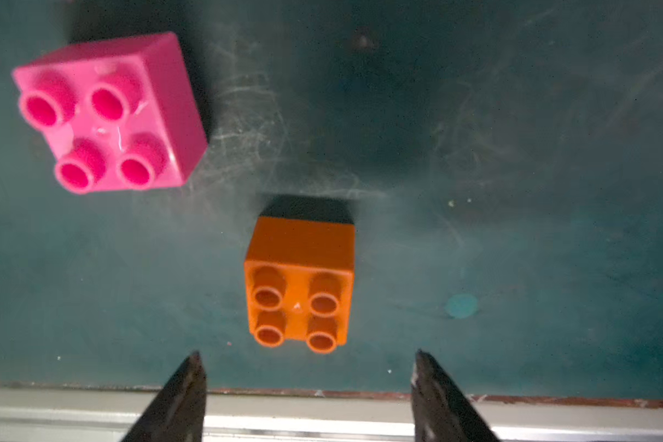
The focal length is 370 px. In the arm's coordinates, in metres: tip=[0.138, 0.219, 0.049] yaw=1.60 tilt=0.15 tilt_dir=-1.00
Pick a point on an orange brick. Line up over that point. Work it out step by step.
Orange brick: pixel (299, 265)
Where the gripper would land: (308, 312)
Error right in the picture ≈ -0.004 m
Error up in the picture ≈ 0.017 m
Picture right, in the arm's axes = (cos(yaw), sin(yaw)) = (cos(1.60), sin(1.60)) = (-0.029, 1.000)
Picture up, in the arm's axes = (-sin(yaw), cos(yaw)) = (-1.000, -0.029)
Move = error right × picture right + error up × picture up = -0.004 × (-0.029, 1.000) + 0.017 × (-1.000, -0.029) = (-0.017, -0.004) m
Goal = tip + move = (0.138, 0.219) + (-0.017, -0.004) = (0.121, 0.215) m
Length of the move = √((-0.017)² + (-0.004)²) = 0.017 m
Lined up already (within 0.02 m)? 0.017 < 0.02, so yes
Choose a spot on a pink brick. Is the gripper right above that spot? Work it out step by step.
Pink brick: pixel (106, 94)
Where the gripper would land: (308, 312)
Error right in the picture ≈ -0.047 m
Error up in the picture ≈ 0.063 m
Picture right, in the arm's axes = (cos(yaw), sin(yaw)) = (cos(1.60), sin(1.60)) = (-0.029, 1.000)
Picture up, in the arm's axes = (-sin(yaw), cos(yaw)) = (-1.000, -0.029)
Move = error right × picture right + error up × picture up = -0.047 × (-0.029, 1.000) + 0.063 × (-1.000, -0.029) = (-0.062, -0.049) m
Goal = tip + move = (0.138, 0.219) + (-0.062, -0.049) = (0.076, 0.170) m
Length of the move = √((-0.062)² + (-0.049)²) = 0.079 m
Lined up (within 0.02 m)? 0.079 ≥ 0.02, so no
